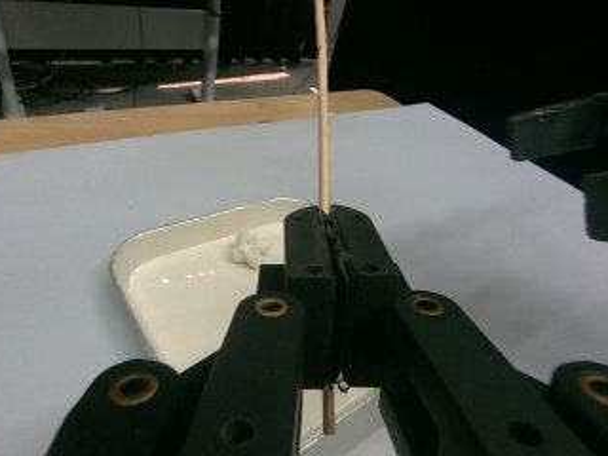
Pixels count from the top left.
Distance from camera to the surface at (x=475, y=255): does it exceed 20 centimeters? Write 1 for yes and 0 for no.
1
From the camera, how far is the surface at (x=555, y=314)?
About 29.9 centimeters
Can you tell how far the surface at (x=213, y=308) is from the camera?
About 23.4 centimeters
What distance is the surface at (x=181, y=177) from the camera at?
About 32.8 centimeters
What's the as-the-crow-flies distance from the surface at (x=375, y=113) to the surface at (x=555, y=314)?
About 31.7 centimeters
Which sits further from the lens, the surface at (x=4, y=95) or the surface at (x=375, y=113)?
The surface at (x=4, y=95)
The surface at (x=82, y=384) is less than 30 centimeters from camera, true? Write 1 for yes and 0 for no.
1
